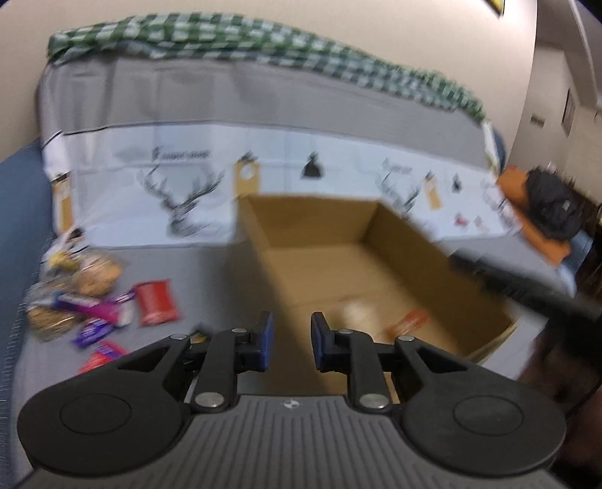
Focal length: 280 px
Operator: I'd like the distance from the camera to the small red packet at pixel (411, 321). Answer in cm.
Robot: approximately 39.9 centimetres
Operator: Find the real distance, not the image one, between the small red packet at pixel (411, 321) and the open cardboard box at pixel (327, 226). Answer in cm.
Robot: approximately 22.3 centimetres
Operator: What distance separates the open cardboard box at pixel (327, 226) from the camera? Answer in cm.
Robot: approximately 50.7 centimetres
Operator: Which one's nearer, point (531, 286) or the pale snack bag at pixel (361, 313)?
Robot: point (531, 286)
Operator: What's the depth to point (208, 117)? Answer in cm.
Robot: approximately 55.2 centimetres
